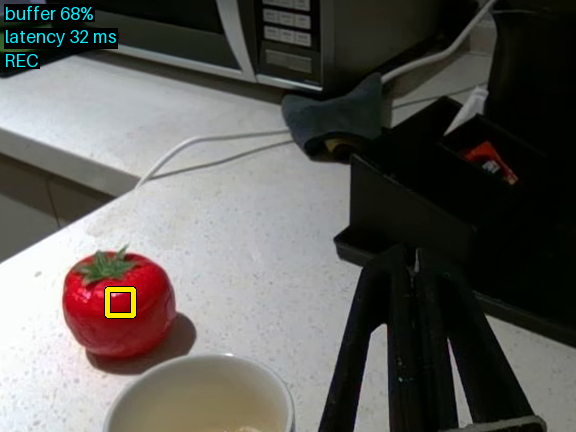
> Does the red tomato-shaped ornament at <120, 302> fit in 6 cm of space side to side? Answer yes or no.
No
